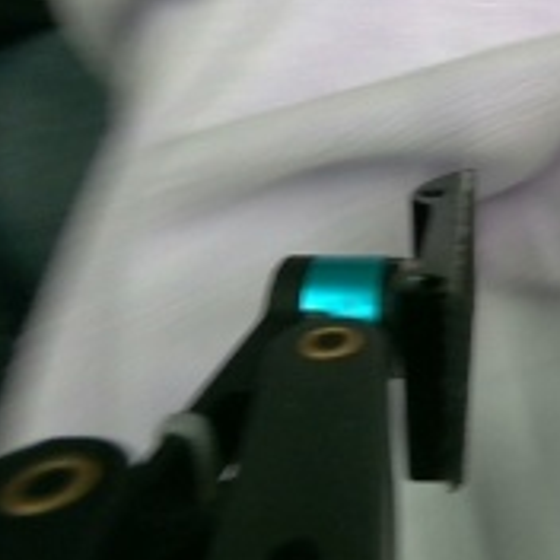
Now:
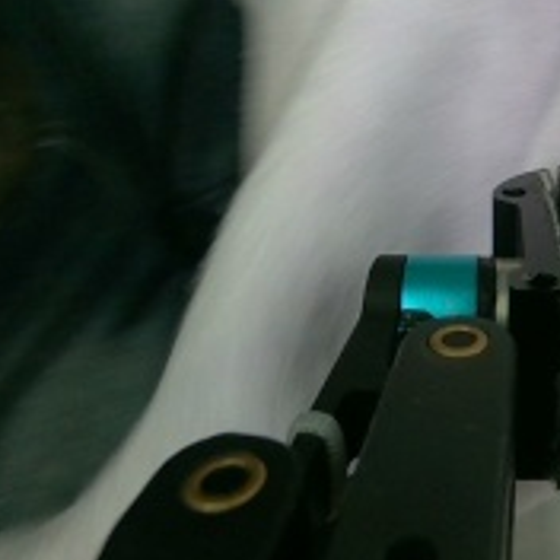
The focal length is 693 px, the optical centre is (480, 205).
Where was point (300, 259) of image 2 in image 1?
hidden
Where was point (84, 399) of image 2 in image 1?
out of view
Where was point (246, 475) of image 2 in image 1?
on the gripper
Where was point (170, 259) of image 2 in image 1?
hidden
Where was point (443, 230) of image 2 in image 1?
hidden
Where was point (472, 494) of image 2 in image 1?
on the gripper
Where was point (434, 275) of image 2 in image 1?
on the gripper
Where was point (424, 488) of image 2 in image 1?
on the gripper
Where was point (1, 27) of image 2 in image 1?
out of view
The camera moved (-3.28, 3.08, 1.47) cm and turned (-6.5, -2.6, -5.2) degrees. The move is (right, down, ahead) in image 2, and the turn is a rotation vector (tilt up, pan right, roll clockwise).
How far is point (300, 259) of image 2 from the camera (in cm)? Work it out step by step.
In image 1: hidden, so can't triangulate
Estimated depth ~ 14.1 cm
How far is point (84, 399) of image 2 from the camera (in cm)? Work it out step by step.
In image 1: out of view, so can't triangulate
Estimated depth ~ 22.9 cm
